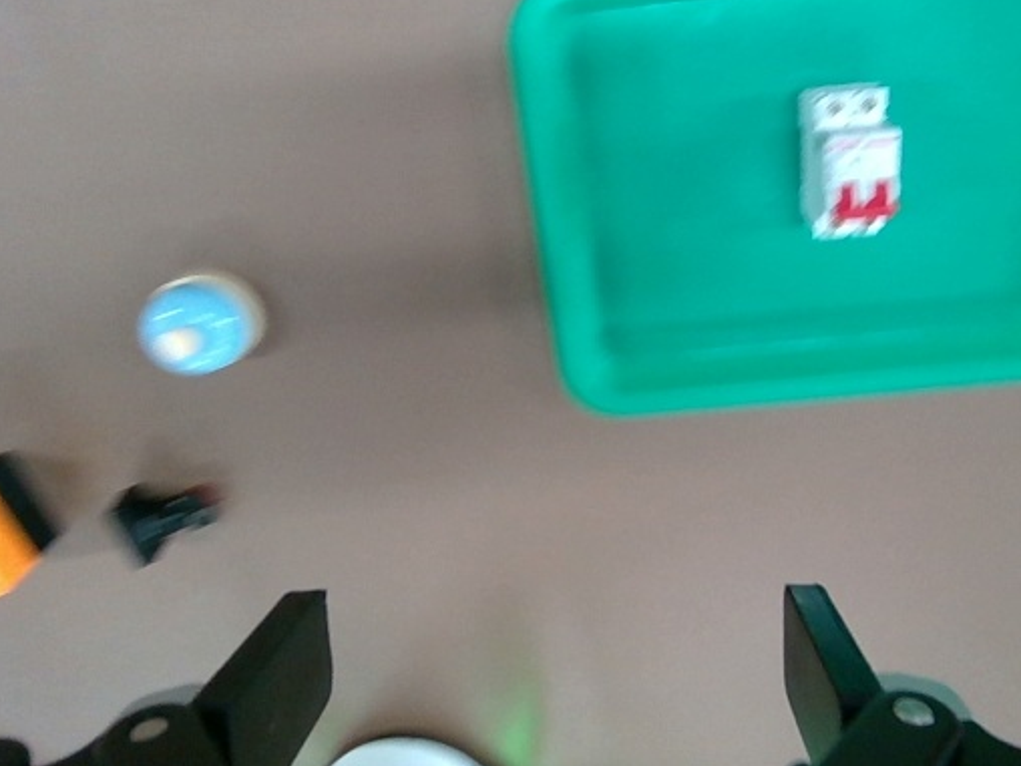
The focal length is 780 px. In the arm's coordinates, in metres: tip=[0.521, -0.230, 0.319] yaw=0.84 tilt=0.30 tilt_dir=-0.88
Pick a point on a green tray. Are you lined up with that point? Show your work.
Green tray: at (1007, 29)
Where the gripper would land: (608, 199)
Offset right in the picture ≈ 0.216 m
Offset up in the picture ≈ 0.097 m
Picture right, in the arm's axes = (cos(yaw), sin(yaw)) = (cos(0.84), sin(0.84)) = (0.667, 0.745)
Picture up, in the arm's axes = (-sin(yaw), cos(yaw)) = (-0.745, 0.667)
Move = offset right × picture right + offset up × picture up = 0.216 × (0.667, 0.745) + 0.097 × (-0.745, 0.667) = (0.072, 0.226) m
New position = tip + move = (0.521, -0.230) + (0.072, 0.226) = (0.593, -0.004) m
Length of the move = √(0.072² + 0.226²) = 0.237 m
Lined up (within 0.02 m)? 0.237 ≥ 0.02, so no
